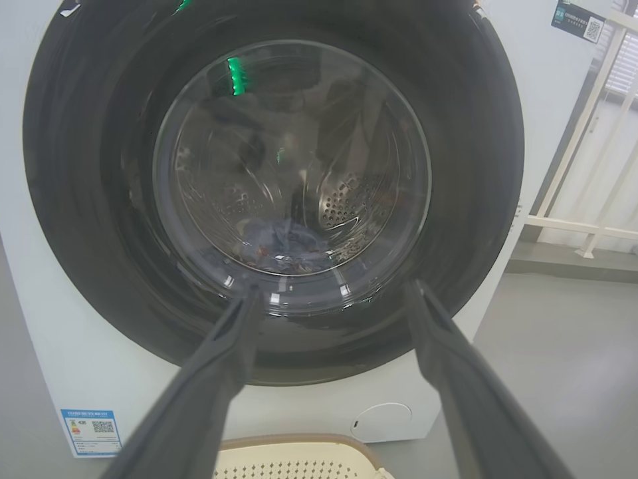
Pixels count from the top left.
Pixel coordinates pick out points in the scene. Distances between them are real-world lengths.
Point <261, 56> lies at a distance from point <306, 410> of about 0.475 meters.
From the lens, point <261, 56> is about 0.300 meters away.
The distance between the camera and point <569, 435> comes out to 0.639 meters.
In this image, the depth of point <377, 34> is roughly 0.280 meters.
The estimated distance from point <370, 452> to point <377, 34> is 0.494 meters.
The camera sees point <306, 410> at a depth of 0.494 meters.
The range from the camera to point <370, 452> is 0.426 meters.
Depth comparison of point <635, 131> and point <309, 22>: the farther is point <635, 131>.
